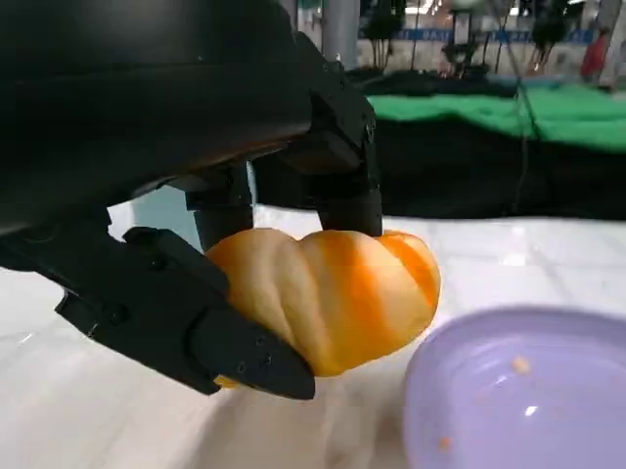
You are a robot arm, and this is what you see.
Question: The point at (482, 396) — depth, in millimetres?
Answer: Estimated at 196 millimetres.

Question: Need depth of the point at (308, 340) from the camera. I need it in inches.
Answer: 4.6 inches or so.

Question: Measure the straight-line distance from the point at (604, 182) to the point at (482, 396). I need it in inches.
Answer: I'd say 21.8 inches.

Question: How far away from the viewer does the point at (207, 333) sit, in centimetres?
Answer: It's roughly 9.2 centimetres from the lens.

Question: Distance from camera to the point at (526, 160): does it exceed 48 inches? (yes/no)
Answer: no

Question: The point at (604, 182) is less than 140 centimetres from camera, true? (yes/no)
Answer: yes

